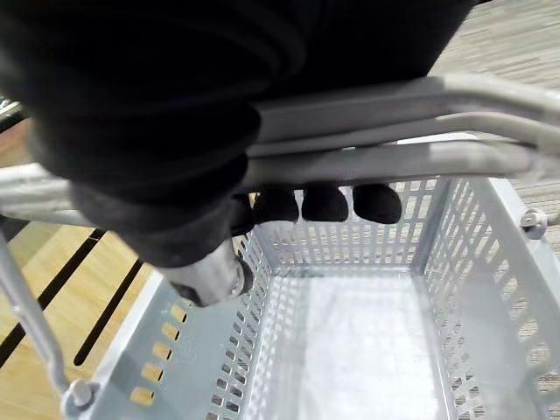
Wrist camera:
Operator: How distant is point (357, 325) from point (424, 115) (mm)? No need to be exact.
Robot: Straight line: 315 millimeters.
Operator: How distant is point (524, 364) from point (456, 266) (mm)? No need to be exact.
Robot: Straight line: 120 millimeters.
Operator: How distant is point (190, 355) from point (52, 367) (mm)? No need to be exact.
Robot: Straight line: 107 millimeters.
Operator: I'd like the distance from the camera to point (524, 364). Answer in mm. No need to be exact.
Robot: It's about 142 millimeters away.
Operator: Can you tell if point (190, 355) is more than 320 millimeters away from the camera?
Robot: No
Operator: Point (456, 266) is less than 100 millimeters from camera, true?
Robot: No
